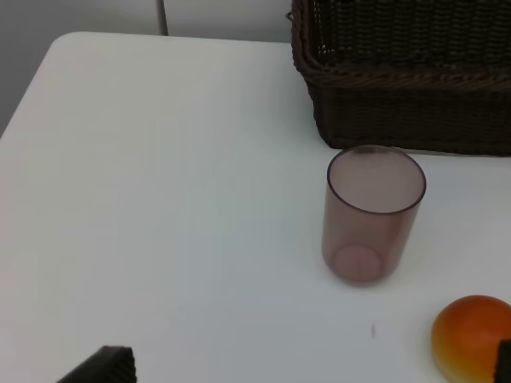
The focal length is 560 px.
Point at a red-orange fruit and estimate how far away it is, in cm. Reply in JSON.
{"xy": [479, 342], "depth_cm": 38.2}
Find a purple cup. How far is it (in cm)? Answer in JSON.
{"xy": [370, 214], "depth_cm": 37.9}
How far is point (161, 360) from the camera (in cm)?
40.9
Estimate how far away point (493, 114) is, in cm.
50.2
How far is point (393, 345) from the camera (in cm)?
42.5
